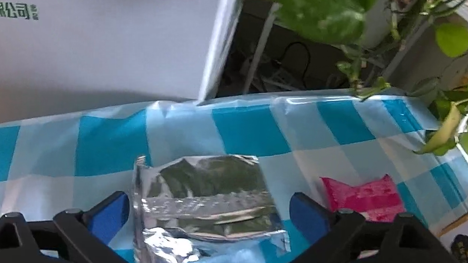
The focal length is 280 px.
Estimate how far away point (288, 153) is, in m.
0.220
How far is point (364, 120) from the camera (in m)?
0.270
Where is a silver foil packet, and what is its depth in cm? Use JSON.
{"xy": [197, 208], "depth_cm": 14.5}
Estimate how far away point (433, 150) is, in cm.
25.2
